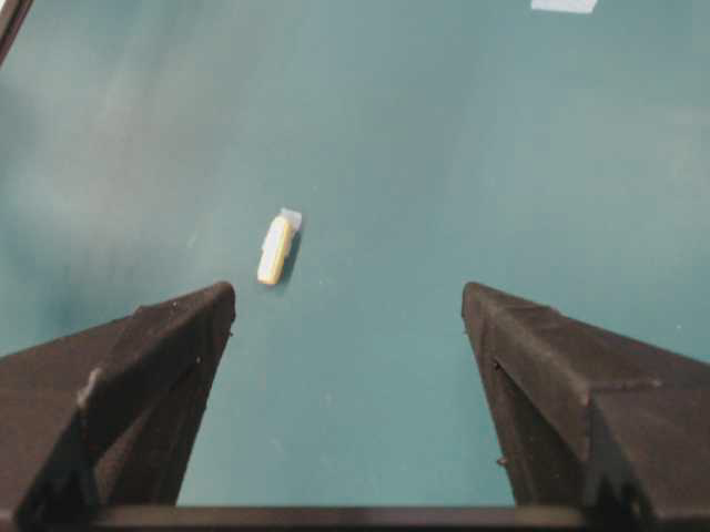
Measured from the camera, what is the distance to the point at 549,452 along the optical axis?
0.395 ft

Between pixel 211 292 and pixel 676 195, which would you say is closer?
pixel 211 292

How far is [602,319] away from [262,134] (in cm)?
15.1

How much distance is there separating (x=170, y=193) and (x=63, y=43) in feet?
0.276

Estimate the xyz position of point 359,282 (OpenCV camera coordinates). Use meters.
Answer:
(0.004, 0.002, 0.276)

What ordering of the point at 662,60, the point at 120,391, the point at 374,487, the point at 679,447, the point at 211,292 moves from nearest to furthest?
the point at 679,447 < the point at 120,391 < the point at 211,292 < the point at 374,487 < the point at 662,60

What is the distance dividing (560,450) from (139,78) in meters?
0.245

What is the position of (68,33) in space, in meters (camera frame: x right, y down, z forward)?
(-0.120, -0.103, 0.306)

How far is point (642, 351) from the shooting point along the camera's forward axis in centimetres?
10.2

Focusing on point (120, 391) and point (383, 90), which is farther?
point (383, 90)

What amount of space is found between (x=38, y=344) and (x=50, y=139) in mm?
85

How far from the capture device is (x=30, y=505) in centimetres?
8.0

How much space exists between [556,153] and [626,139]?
2.9 cm

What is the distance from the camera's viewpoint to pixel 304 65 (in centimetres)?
30.0

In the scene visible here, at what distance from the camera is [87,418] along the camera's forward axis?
0.092 meters

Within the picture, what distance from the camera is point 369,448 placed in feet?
0.855

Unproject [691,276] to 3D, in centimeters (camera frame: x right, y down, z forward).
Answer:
(12.9, 0.0, 27.2)

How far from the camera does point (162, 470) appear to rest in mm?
121

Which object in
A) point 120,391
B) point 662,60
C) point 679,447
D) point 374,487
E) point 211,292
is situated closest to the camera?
point 679,447

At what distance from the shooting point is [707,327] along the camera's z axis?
267mm

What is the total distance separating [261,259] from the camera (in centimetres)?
27.9

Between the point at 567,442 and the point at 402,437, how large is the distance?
16.9 cm

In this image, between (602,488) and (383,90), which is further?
(383,90)
